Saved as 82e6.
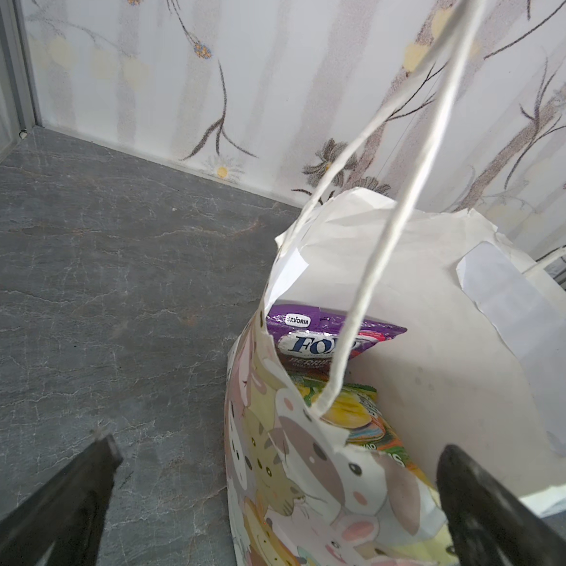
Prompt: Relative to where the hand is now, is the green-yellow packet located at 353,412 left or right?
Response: In this image, the green-yellow packet located at 353,412 sits on the gripper's right.

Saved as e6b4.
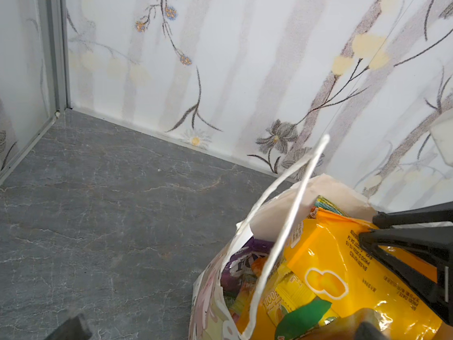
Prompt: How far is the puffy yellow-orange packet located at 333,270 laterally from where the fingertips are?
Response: For the fingers to line up with the puffy yellow-orange packet located at 333,270, the hand should shift 106 mm right.

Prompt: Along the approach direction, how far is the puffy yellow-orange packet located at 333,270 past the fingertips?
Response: Along the gripper's pointing direction, the puffy yellow-orange packet located at 333,270 lies ahead of the fingertips by 119 mm.

